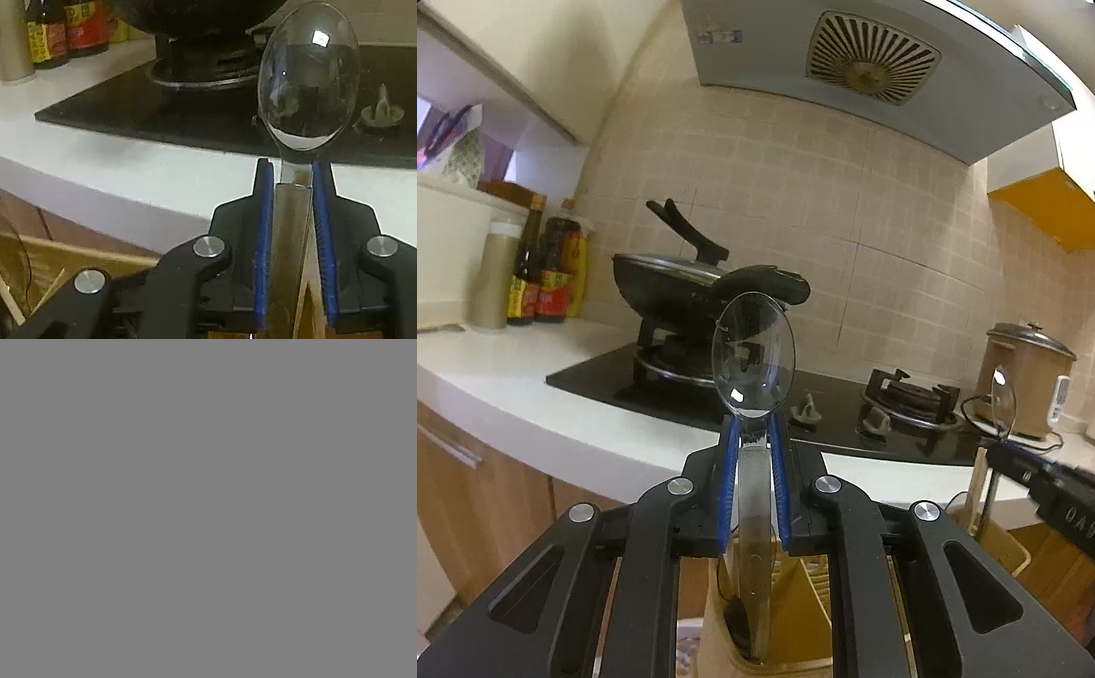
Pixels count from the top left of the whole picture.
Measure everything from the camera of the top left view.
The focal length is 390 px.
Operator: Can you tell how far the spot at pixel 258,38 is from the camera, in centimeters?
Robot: 54 centimeters
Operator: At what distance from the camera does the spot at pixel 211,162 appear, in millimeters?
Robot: 326 millimeters
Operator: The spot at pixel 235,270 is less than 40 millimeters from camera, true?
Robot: nope
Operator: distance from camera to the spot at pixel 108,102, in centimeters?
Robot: 49 centimeters
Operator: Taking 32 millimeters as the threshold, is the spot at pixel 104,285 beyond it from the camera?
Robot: yep
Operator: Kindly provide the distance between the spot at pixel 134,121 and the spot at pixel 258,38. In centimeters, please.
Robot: 24 centimeters
